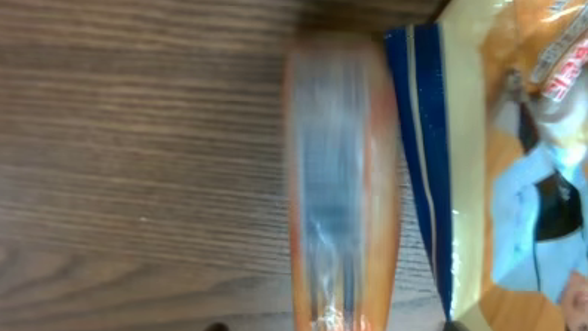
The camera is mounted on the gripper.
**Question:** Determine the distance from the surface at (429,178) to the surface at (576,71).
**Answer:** Approx. 5.1 cm.

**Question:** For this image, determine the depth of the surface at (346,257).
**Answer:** Approx. 11.6 cm.

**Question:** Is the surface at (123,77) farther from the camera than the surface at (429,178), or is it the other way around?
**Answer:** The surface at (123,77).

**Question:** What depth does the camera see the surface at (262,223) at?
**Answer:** Approx. 18.9 cm.

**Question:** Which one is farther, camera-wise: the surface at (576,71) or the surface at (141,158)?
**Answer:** The surface at (141,158).

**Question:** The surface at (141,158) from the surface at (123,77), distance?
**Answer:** Approx. 3.1 cm.

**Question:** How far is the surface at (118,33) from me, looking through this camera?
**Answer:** Approx. 16.8 cm.

